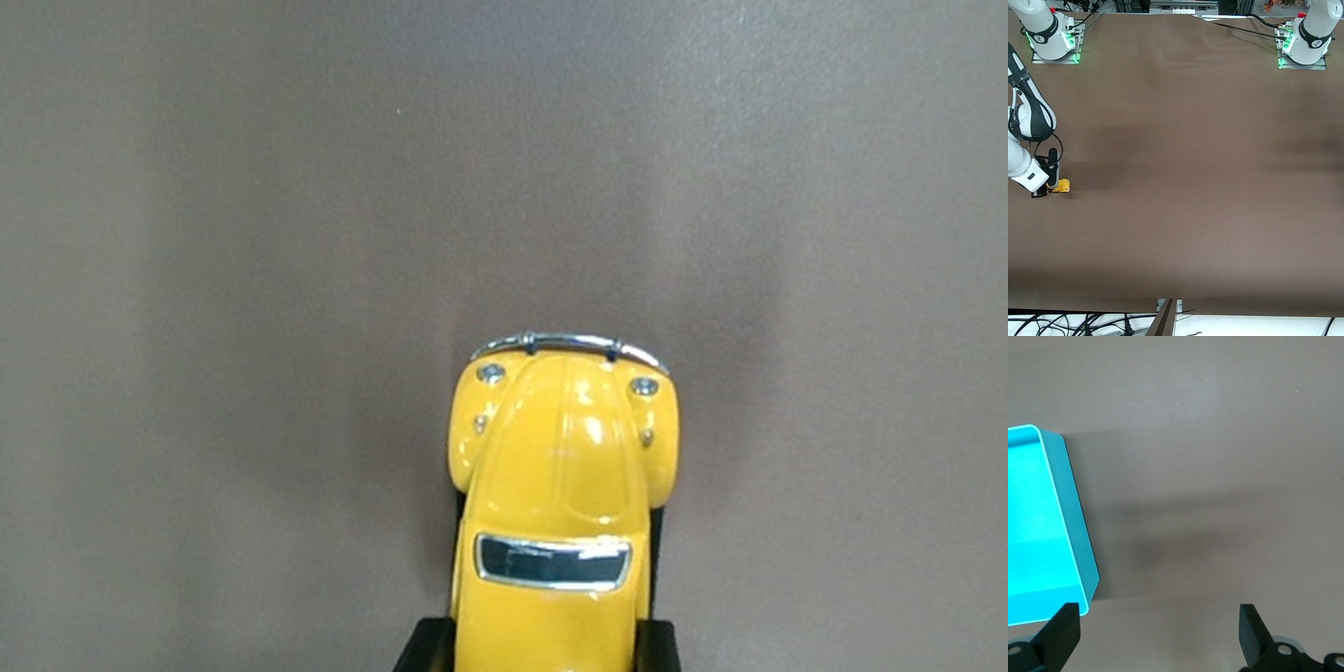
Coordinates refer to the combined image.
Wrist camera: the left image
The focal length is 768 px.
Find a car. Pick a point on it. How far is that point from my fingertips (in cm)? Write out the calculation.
Where the fingertips would meet: pixel (549, 664), depth ≈ 16.4 cm
Car: pixel (553, 563), depth ≈ 14.0 cm
Ahead = object depth − fingertip depth = 14.0 − 16.4 = -2.4 cm
Right of the fingertips ≈ 0.2 cm
Down from the fingertips ≈ -2.7 cm
Distance = √(ahead² + right² + down²) = √((-2.4)² + 0.2² + (-2.7)²) = 3.6 cm
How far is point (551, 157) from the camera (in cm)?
16.3
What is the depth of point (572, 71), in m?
0.161
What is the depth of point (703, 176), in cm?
16.4
